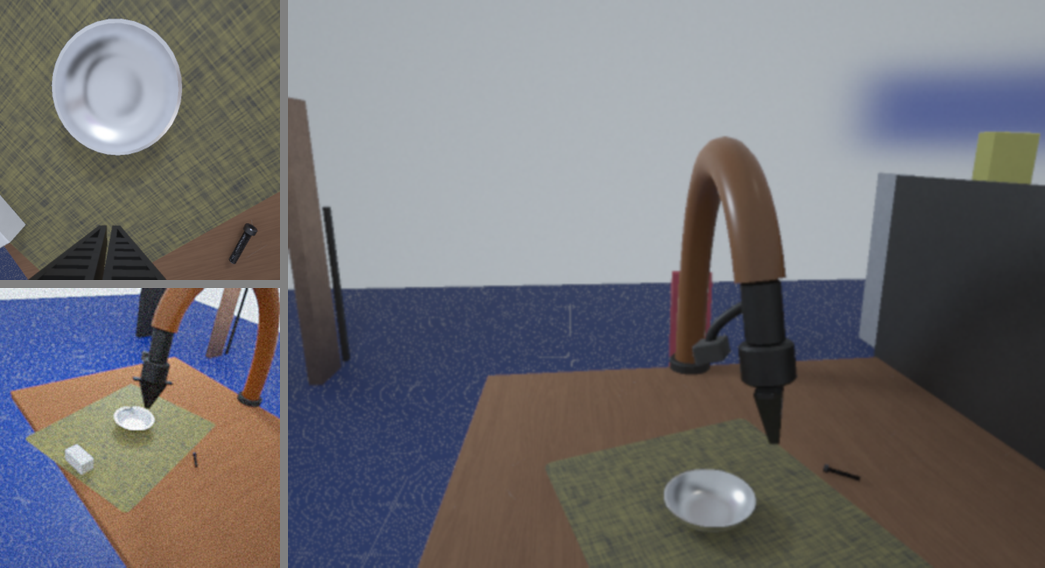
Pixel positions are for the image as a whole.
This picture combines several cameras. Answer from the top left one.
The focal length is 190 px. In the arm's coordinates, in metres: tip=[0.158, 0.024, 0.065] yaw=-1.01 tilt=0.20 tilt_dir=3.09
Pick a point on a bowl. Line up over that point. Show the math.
Bowl: pixel (116, 86)
Going straight down, the gripper lands at: (129, 161)
Gap right in the image: about -0.012 m
Gap up in the image: about 0.081 m
Image right, in the arm's axes = (cos(yaw), sin(yaw)) = (cos(-1.01), sin(-1.01)) = (0.532, -0.847)
Image up, in the arm's axes = (-sin(yaw), cos(yaw)) = (0.847, 0.532)
Move = gap right * image right + gap up * image up = -0.012 * (0.532, -0.847) + 0.081 * (0.847, 0.532) = (0.062, 0.053) m
Target = tip + move = (0.158, 0.024) + (0.062, 0.053) = (0.220, 0.077) m
Distance to move = sqrt(0.062^2 + 0.053^2) = 0.082 m
Lined up before moving (within 0.02 m)? 0.082 >= 0.02, so no
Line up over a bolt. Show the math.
Bolt: pixel (243, 242)
Going straight down, the gripper lands at: (129, 161)
Gap right in the image: about 0.128 m
Gap up in the image: about -0.089 m
Image right, in the arm's axes = (cos(yaw), sin(yaw)) = (cos(-1.01), sin(-1.01)) = (0.532, -0.847)
Image up, in the arm's axes = (-sin(yaw), cos(yaw)) = (0.847, 0.532)
Move = gap right * image right + gap up * image up = 0.128 * (0.532, -0.847) + (-0.089) * (0.847, 0.532) = (-0.007, -0.156) m
Target = tip + move = (0.158, 0.024) + (-0.007, -0.156) = (0.151, -0.132) m
Distance to move = sqrt((-0.007)^2 + (-0.156)^2) = 0.156 m
Lined up before moving (within 0.02 m)? 0.156 >= 0.02, so no
